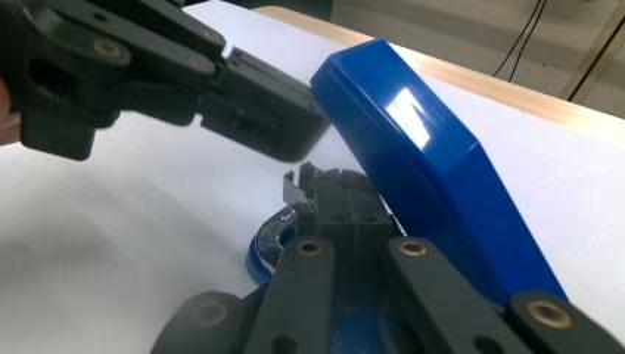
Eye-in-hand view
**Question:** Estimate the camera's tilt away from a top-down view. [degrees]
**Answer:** 47°

